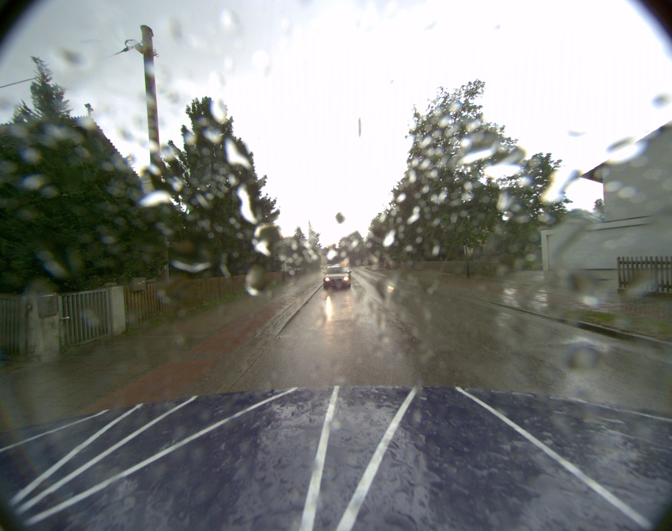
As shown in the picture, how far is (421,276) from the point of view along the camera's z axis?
20.3 metres

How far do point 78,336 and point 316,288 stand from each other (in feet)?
37.2

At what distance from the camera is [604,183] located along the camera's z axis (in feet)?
55.0

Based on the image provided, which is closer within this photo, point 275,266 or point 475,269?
point 475,269

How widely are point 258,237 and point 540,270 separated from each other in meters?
18.4

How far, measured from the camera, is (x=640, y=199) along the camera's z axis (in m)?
15.4

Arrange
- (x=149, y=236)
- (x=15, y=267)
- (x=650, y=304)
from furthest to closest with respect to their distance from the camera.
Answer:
(x=650, y=304), (x=149, y=236), (x=15, y=267)

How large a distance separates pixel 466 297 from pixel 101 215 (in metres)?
11.7

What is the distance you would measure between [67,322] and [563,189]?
2729 cm

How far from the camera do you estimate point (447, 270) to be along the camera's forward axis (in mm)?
18978

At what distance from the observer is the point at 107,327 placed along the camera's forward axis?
5057mm

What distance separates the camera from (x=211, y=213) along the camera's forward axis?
11681 millimetres

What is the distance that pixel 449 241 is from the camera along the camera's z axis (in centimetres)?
1977

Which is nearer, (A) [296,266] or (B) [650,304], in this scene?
(B) [650,304]

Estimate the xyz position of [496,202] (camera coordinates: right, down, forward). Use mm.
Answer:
(11968, -4906, 17732)

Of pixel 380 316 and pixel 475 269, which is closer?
pixel 380 316

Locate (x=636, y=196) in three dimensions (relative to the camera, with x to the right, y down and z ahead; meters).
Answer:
(19.71, -4.70, 15.52)

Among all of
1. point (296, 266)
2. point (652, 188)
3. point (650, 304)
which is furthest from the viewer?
point (296, 266)

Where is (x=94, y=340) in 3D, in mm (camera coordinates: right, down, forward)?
(-4956, 1462, 4811)

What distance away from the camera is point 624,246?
40.2 feet

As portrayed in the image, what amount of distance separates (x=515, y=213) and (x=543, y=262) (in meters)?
6.65

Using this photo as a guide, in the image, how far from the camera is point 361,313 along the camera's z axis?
7.78m

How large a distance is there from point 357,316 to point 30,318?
6646 millimetres
